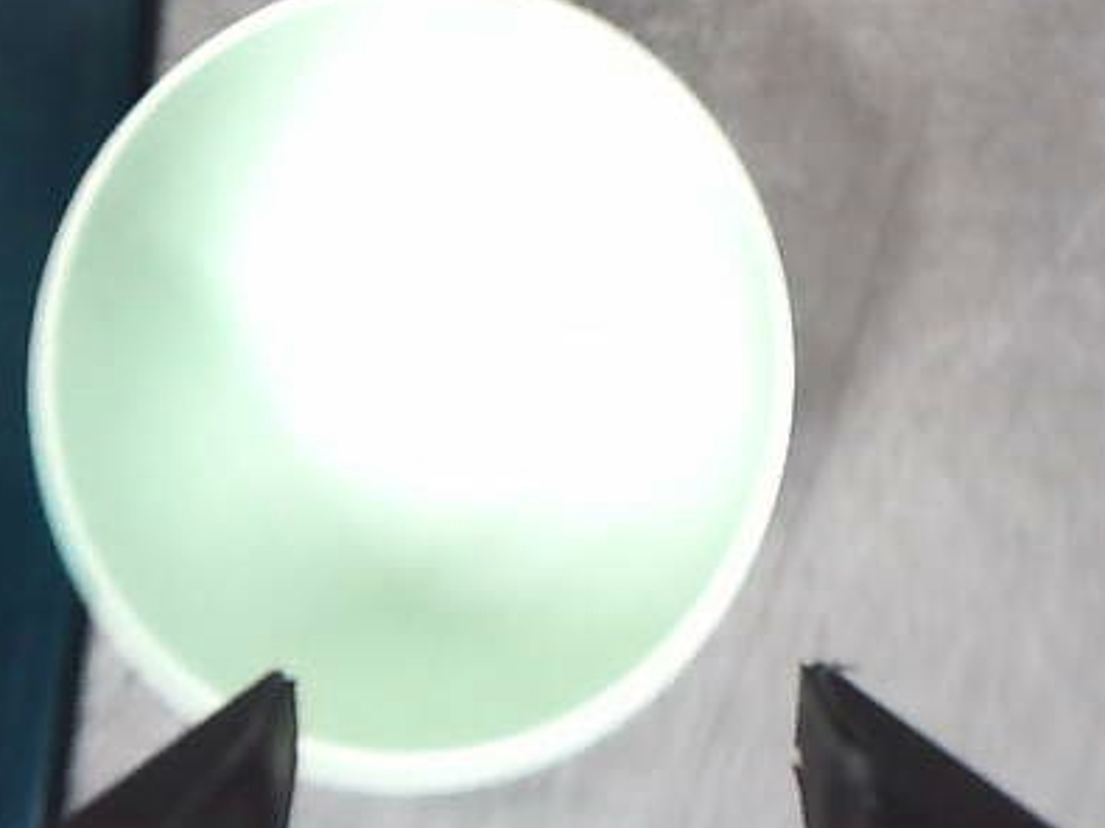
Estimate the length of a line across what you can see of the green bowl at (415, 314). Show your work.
Physical size ~ 13.8 cm
Opposite edges: (77, 197), (751, 557)
Size in the image = sqrt((751 - 77)**2 + (557 - 197)**2) = 764 px
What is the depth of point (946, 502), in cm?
24.8
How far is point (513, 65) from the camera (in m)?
0.233
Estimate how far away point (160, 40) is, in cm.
28.8
